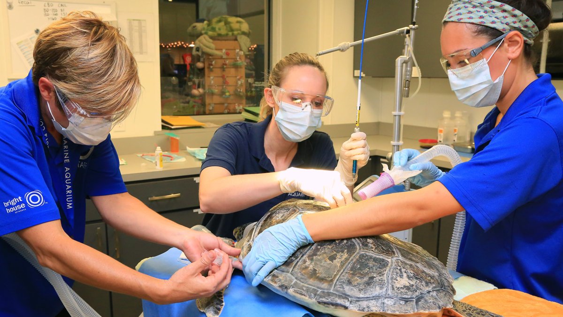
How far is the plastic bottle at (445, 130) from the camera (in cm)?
344.9
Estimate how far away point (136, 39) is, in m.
3.072
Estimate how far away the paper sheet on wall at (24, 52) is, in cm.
273.4
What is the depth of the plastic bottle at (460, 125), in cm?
341.0
